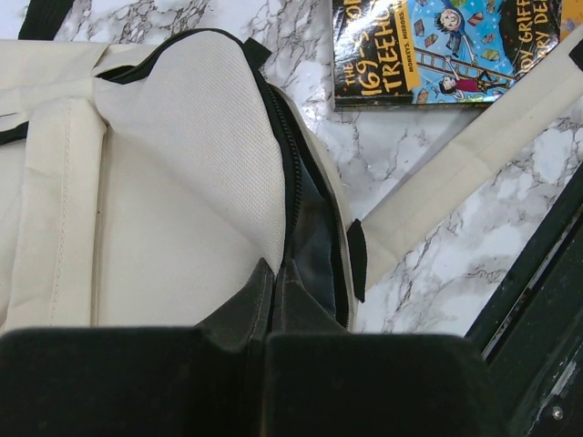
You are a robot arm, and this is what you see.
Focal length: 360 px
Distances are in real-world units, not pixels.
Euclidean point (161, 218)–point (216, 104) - 0.126 metres
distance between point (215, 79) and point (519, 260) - 0.328 metres
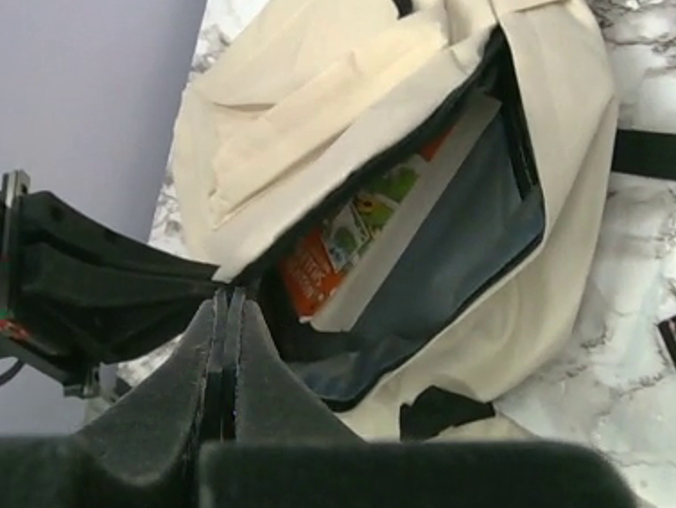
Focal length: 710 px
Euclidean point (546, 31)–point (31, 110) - 0.496 metres
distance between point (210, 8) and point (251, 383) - 0.702 metres
